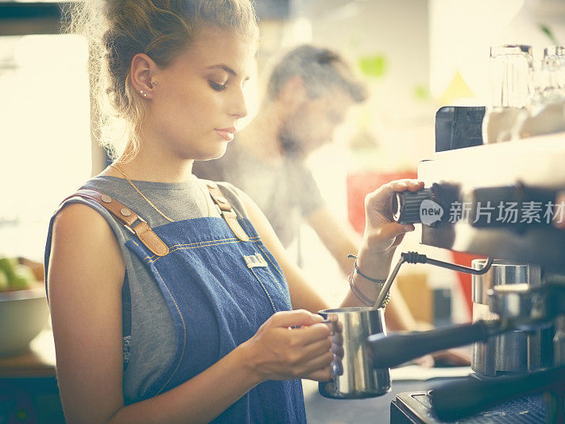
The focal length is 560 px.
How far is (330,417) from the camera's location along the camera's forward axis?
0.90m

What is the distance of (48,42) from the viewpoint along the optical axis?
92.7 inches

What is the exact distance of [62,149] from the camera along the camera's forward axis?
89.7 inches

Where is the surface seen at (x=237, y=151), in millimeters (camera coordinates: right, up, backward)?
(-148, 198, -1832)

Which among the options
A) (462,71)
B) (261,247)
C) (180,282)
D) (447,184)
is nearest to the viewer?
(447,184)

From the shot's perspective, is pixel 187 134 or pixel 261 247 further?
pixel 261 247

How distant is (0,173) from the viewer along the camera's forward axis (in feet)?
7.63

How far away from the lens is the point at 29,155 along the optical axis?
2.30m

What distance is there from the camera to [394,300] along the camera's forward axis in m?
1.86

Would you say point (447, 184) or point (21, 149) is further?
point (21, 149)

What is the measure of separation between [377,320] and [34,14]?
2240 mm

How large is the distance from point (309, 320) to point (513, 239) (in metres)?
0.26

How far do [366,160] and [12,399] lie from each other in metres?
2.61

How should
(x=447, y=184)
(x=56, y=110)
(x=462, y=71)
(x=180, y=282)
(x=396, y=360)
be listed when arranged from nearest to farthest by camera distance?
(x=396, y=360) < (x=447, y=184) < (x=180, y=282) < (x=56, y=110) < (x=462, y=71)

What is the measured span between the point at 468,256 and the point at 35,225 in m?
1.87

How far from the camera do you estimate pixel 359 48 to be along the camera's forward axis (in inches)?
133

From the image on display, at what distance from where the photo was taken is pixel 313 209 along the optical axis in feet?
6.24

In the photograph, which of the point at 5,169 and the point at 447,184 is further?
the point at 5,169

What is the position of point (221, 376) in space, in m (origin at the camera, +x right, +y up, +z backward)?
(-0.08, -0.21, -0.72)

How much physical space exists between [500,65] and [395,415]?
1.64ft

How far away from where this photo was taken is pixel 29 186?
2.34 m

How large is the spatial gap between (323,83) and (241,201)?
109 cm

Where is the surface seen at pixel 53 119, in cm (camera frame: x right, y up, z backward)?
(-91, 37, -222)
